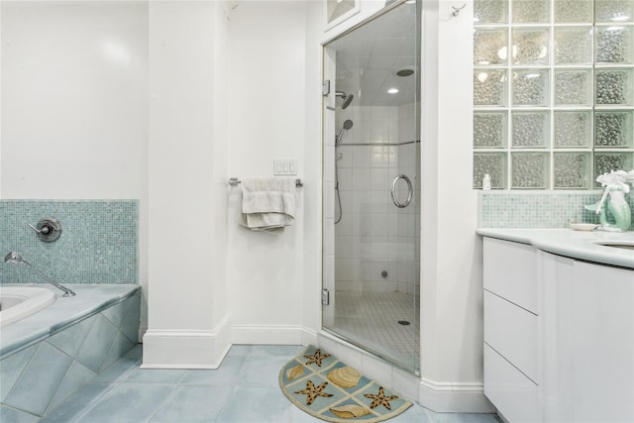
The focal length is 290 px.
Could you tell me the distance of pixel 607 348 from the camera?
71 cm

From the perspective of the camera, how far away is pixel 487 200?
1.34 metres

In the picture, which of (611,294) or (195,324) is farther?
(195,324)

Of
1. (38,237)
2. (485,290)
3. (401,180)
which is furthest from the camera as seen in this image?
(38,237)

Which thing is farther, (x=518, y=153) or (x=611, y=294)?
(x=518, y=153)

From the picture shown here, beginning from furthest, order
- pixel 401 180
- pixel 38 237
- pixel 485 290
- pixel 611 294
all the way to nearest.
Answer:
pixel 38 237
pixel 401 180
pixel 485 290
pixel 611 294

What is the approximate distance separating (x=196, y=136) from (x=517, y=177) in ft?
5.62

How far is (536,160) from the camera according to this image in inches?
55.6

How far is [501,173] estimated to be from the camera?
1.41 metres

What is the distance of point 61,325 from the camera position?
1299 millimetres

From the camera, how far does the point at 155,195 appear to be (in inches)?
65.6

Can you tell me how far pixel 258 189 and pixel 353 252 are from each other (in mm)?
737

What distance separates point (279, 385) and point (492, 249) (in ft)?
3.95

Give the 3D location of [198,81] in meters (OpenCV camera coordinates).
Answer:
(-0.68, -0.75, 1.67)

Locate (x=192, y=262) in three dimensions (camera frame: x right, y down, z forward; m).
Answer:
(-0.72, 0.29, 1.67)

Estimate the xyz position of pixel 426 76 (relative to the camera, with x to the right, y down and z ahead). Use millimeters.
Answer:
(509, -626, 1346)

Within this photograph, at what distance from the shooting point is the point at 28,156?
1.98m

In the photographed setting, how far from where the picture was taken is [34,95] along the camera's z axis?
1.97 metres

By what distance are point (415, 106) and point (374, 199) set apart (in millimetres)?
592

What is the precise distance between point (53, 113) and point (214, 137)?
1249 millimetres

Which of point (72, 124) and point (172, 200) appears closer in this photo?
point (172, 200)

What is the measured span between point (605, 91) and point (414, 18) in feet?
3.20

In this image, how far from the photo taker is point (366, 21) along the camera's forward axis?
1611mm
